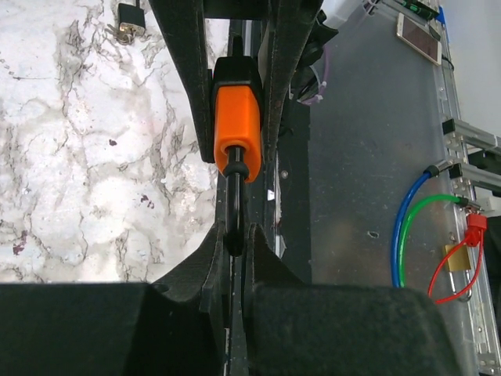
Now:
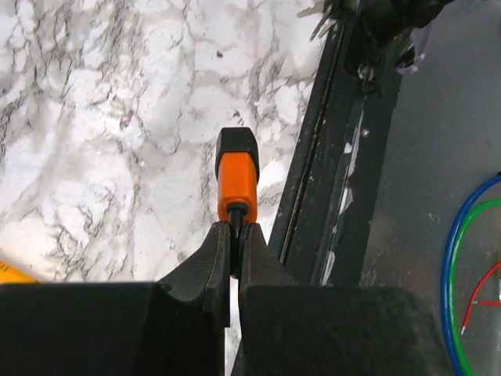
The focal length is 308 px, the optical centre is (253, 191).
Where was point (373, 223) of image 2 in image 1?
[313, 261]
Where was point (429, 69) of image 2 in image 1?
[334, 93]
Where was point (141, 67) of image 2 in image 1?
[26, 182]
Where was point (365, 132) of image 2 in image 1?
[285, 174]
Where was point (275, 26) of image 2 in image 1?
[166, 96]
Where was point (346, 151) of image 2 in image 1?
[270, 198]
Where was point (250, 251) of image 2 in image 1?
on the gripper
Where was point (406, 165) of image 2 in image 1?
[333, 193]
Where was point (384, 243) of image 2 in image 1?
[329, 277]
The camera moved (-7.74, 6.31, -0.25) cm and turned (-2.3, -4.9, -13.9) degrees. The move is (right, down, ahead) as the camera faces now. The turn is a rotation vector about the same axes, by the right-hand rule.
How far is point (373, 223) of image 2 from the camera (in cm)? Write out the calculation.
In image 1: (313, 261)
Lens distortion: small
With the camera's turn undone = (313, 261) rotated by (2.3, 4.9, 13.9) degrees = (322, 265)
Disparity in x = 322 − 373 = -51 px
Pixels from centre = 322 − 253 = 69 px
Depth = (focal length × move right − pixels from centre × move ahead) ÷ disparity = (308 × (-7.74) − 69 × (-0.25)) ÷ (-51) = (-2383.92 − (-17.25)) ÷ (-51) = -2366.67 ÷ (-51) = 46.4 cm
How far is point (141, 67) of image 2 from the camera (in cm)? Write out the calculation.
In image 1: (26, 182)
Lens distortion: small
With the camera's turn undone = (26, 182) rotated by (2.3, 4.9, 13.9) degrees = (73, 122)
Disparity in x = 73 − 141 = -68 px
Pixels from centre = 73 − 253 = -180 px
Depth = (focal length × move right − pixels from centre × move ahead) ÷ disparity = (308 × (-7.74) − (-180) × (-0.25)) ÷ (-68) = (-2383.92 − 45) ÷ (-68) = -2428.92 ÷ (-68) = 35.7 cm
